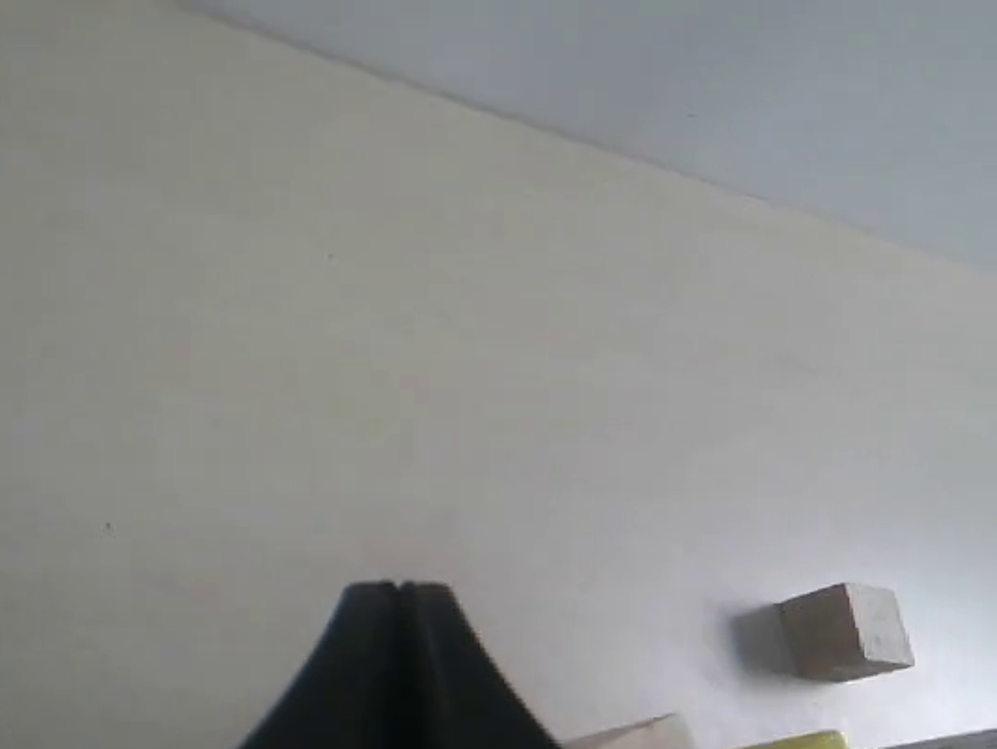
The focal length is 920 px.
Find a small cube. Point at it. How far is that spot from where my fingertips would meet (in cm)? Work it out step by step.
Where the fingertips would meet: pixel (408, 651), depth ≈ 12.0 cm
Small cube: pixel (844, 634), depth ≈ 46.0 cm
Forward = object depth − fingertip depth = 46.0 − 12.0 = 34.0 cm
Right of the fingertips ≈ 22.1 cm
Down from the fingertips ≈ 8.1 cm
Distance = √(forward² + right² + down²) = √(34.0² + 22.1² + 8.1²) = 41.4 cm
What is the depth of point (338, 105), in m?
0.491
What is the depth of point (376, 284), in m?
0.446
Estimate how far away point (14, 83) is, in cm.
38.4
